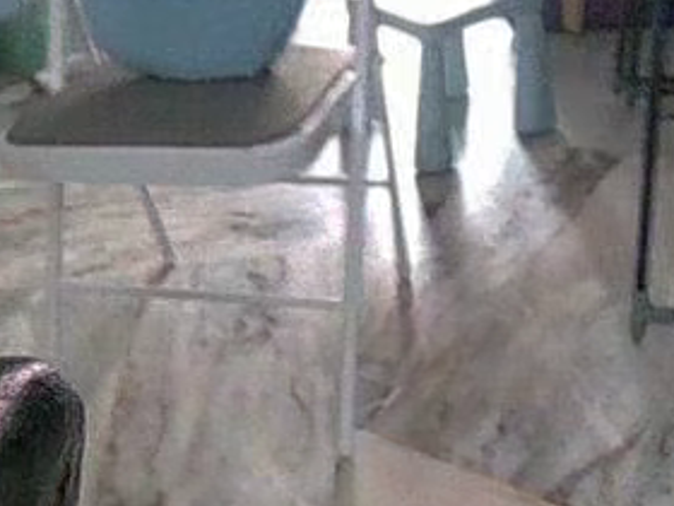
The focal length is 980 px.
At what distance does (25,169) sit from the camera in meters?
1.07

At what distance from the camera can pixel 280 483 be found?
113.5 cm

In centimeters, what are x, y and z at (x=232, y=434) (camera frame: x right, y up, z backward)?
(-13.3, -23.0, -121.3)

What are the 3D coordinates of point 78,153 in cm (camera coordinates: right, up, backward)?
(-27.2, 10.3, -104.1)

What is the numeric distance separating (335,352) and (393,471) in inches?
9.57

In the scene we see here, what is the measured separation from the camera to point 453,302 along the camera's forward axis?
1.42 m

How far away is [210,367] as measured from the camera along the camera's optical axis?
133.3 cm

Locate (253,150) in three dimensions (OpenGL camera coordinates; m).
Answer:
(-0.083, 0.099, -0.989)

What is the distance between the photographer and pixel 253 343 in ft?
4.50

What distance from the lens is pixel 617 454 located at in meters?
1.12

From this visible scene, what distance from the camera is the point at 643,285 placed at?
1.28 m

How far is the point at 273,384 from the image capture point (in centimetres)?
129.0

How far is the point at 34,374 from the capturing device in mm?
91

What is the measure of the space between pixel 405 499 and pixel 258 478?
17.9 centimetres
